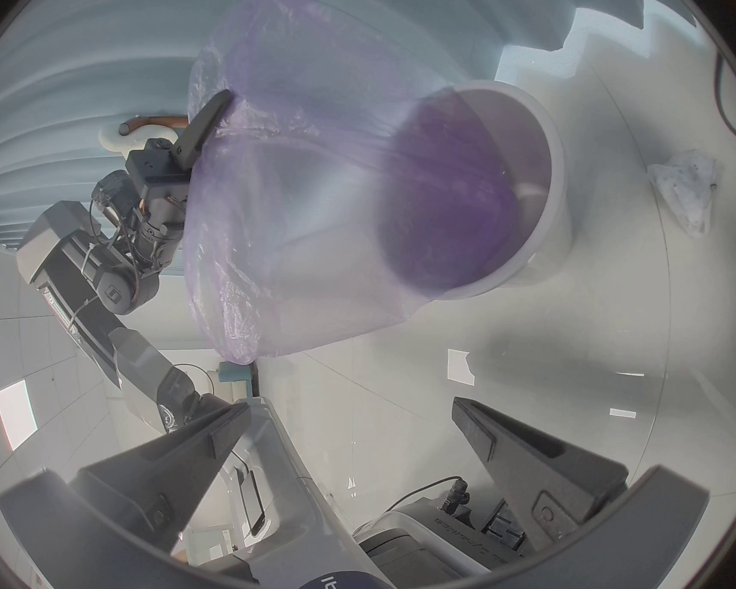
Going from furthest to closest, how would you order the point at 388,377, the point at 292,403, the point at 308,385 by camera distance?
1. the point at 292,403
2. the point at 308,385
3. the point at 388,377

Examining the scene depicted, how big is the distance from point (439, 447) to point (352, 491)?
606 mm

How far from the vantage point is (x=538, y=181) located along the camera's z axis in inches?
10.11

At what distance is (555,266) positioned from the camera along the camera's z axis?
0.29m

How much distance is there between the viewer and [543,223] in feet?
0.41

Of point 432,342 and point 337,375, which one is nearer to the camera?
point 432,342

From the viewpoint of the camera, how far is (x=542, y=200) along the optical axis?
0.28 metres

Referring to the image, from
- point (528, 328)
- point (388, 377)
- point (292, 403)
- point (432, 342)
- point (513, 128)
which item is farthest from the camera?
point (292, 403)

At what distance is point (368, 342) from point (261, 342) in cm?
58.6

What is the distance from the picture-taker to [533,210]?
290 millimetres

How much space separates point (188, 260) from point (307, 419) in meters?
1.34

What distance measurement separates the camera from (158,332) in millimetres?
2775

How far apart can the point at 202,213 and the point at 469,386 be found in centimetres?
49.3

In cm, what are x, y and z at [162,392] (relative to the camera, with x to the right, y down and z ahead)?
(-28.7, 13.7, 22.1)

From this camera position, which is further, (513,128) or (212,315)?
(513,128)

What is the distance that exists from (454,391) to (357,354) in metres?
0.40

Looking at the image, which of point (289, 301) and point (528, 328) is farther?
point (528, 328)

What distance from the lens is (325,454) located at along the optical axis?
97.9cm

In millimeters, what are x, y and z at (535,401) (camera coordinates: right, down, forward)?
(286, 176, 299)

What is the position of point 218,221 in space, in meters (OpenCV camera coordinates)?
(-0.100, -0.050, 0.127)

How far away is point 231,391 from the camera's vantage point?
3124 mm

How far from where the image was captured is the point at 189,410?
0.25 m

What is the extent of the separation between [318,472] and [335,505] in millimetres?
228
